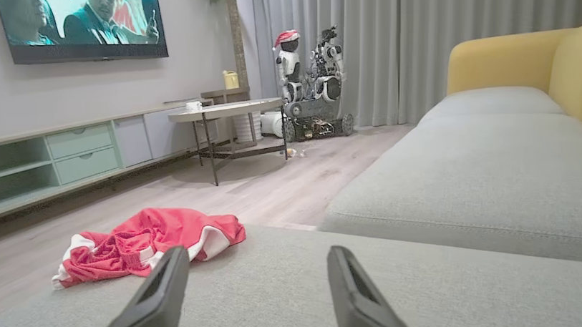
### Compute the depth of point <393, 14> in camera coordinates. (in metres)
3.625 m

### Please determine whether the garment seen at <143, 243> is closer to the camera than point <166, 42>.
yes

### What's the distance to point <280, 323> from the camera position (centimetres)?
30.5 cm

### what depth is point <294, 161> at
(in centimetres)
269.3 cm

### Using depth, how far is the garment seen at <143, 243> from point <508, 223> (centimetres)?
56.1 cm

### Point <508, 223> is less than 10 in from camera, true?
no

